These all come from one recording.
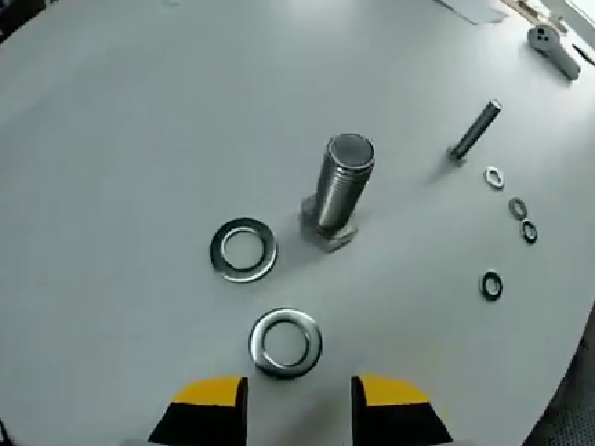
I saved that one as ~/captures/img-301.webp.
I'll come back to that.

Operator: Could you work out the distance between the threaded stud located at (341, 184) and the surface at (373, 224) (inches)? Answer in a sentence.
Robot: The segment joining the threaded stud located at (341, 184) and the surface at (373, 224) has a length of 2.3 inches.
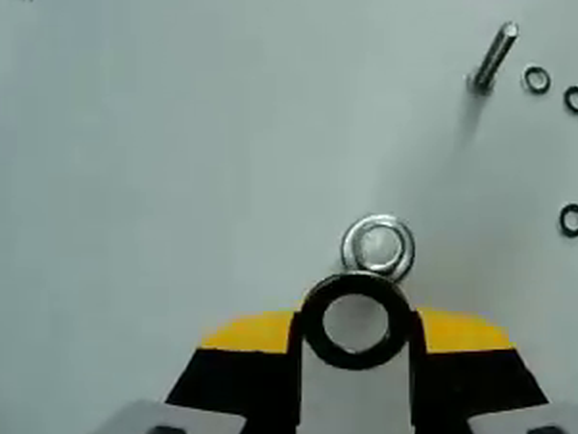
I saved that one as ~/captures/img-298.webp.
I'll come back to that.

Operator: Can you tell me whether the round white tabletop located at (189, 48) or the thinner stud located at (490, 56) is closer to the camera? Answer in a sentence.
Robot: The nearer to the camera, of the round white tabletop located at (189, 48) and the thinner stud located at (490, 56), is the thinner stud.
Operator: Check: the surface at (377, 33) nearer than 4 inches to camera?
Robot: no
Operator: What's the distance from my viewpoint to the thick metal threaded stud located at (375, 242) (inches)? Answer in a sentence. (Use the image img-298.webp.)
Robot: The thick metal threaded stud located at (375, 242) has a depth from the camera of 8.2 inches.
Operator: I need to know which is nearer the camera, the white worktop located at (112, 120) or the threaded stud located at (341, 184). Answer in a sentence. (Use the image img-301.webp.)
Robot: The nearer to the camera, of the white worktop located at (112, 120) and the threaded stud located at (341, 184), is the threaded stud.
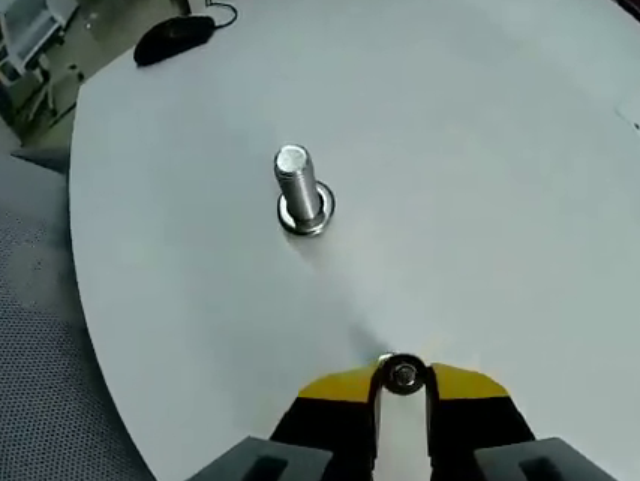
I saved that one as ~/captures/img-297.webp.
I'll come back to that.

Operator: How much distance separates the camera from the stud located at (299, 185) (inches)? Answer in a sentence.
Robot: The camera is separated from the stud located at (299, 185) by 6.1 inches.
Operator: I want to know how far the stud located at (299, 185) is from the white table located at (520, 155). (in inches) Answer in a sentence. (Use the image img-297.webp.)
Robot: The direct distance between the stud located at (299, 185) and the white table located at (520, 155) works out to 7.2 inches.
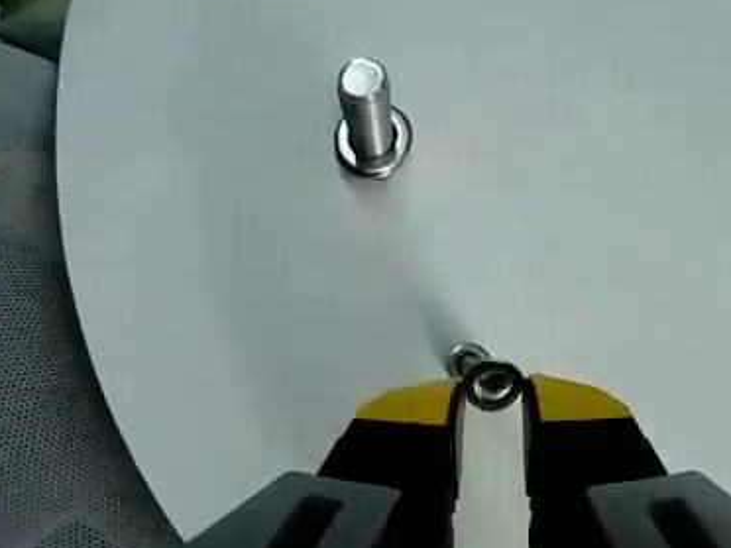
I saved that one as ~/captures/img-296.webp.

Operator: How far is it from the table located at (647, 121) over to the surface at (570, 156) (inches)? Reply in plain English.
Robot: Straight-line distance, the table located at (647, 121) to the surface at (570, 156): 2.4 inches.
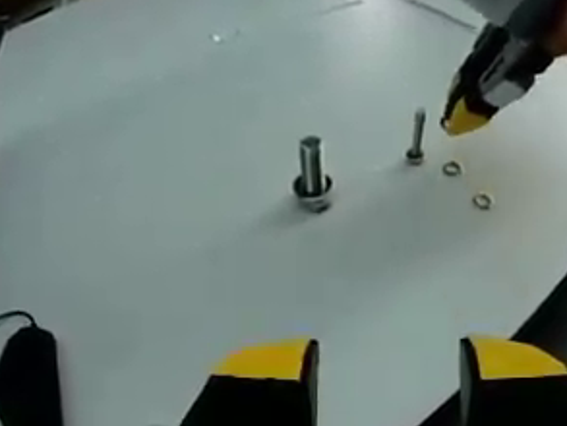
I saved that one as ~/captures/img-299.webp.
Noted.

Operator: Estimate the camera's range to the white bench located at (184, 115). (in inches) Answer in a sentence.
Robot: Measured from the camera, the white bench located at (184, 115) is 19.0 inches away.
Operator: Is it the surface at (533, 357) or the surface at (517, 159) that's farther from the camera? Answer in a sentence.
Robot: Comparing the surface at (517, 159) and the surface at (533, 357), the more distant object is the surface at (517, 159).
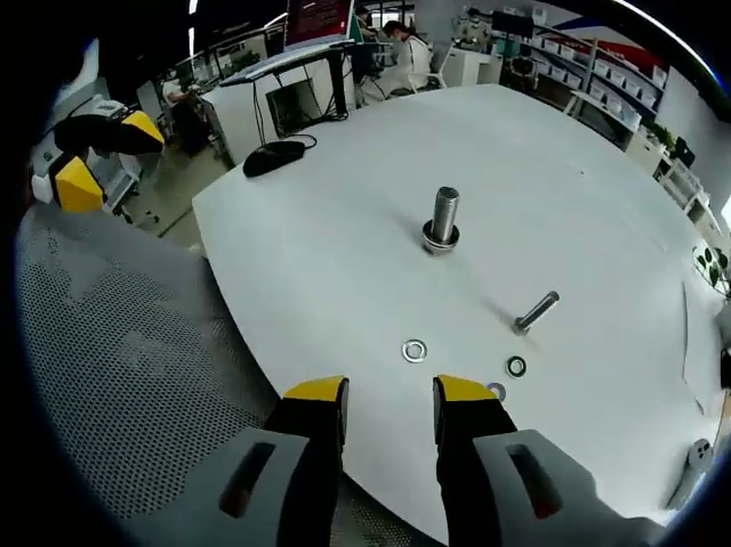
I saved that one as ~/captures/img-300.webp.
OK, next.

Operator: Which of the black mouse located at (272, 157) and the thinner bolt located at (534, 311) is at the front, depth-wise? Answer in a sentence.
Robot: The black mouse located at (272, 157) and the thinner bolt located at (534, 311) differ in depth, and the closer of them is the thinner bolt.
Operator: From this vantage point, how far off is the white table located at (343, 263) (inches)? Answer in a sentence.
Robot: The estimated depth of the white table located at (343, 263) from the camera is 8.9 inches.
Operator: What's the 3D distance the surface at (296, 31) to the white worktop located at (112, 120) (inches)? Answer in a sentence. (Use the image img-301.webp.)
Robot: A straight line from the surface at (296, 31) to the white worktop located at (112, 120) would be 7.6 inches long.
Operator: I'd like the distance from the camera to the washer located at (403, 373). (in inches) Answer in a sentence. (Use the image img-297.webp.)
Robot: Relative to the camera, the washer located at (403, 373) sits at a depth of 4.5 inches.
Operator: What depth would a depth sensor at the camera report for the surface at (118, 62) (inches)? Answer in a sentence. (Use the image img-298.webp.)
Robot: The depth at the surface at (118, 62) is 10.1 inches.
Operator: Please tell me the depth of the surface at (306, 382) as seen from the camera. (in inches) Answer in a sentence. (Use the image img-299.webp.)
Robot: The camera is separated from the surface at (306, 382) by 3.6 inches.
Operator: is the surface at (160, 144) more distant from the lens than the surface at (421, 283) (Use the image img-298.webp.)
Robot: yes
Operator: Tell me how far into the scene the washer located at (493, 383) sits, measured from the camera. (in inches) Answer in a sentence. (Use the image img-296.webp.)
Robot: From where the picture was taken, the washer located at (493, 383) is about 4.6 inches away.
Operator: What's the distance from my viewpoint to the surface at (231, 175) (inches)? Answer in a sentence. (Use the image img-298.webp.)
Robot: The depth at the surface at (231, 175) is 9.1 inches.
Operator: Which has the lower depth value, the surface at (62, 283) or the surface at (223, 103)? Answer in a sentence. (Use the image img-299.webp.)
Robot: Between the surface at (62, 283) and the surface at (223, 103), the one that comes first in depth is the surface at (62, 283).
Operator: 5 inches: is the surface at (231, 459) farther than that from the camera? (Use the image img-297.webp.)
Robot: no
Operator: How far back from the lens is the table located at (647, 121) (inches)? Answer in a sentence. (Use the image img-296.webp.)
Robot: The table located at (647, 121) sits 7.1 inches from the camera.
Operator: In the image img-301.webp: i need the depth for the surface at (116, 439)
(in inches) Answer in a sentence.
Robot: The camera sees the surface at (116, 439) at a depth of 4.1 inches.
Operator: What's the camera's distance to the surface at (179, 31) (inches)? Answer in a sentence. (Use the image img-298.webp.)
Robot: Seen from the camera, the surface at (179, 31) lies at a depth of 9.9 inches.
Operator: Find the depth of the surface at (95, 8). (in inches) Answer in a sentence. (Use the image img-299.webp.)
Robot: The range from the camera to the surface at (95, 8) is 32.1 inches.
